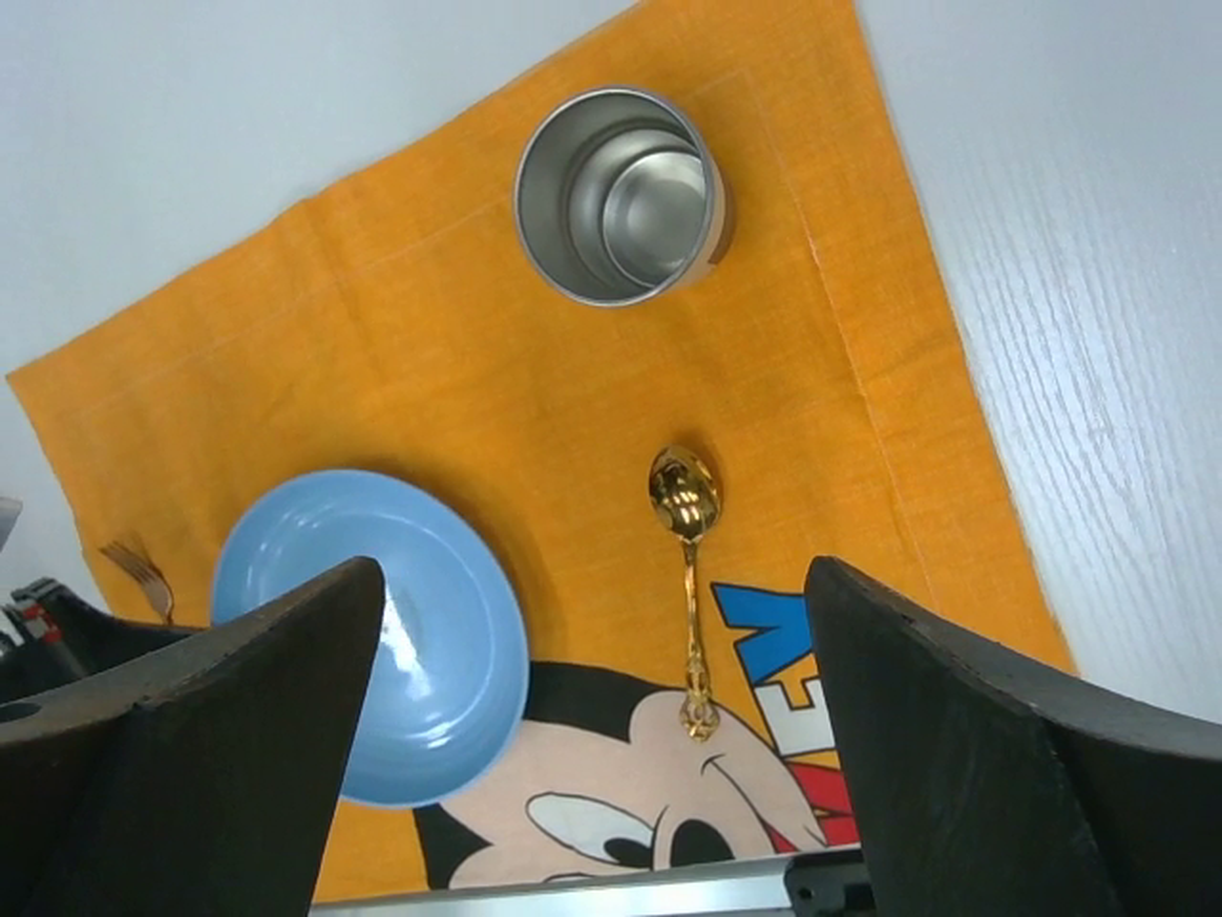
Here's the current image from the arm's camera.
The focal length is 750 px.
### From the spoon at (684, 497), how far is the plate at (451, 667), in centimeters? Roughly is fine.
About 19 cm.

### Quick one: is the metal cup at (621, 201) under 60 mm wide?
no

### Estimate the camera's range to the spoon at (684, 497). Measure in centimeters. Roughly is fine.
Around 35 cm.

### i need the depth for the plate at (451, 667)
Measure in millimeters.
Looks like 438 mm.

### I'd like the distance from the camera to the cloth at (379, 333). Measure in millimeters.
Around 409 mm.

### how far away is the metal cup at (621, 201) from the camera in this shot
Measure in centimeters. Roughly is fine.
Somewhere near 35 cm.

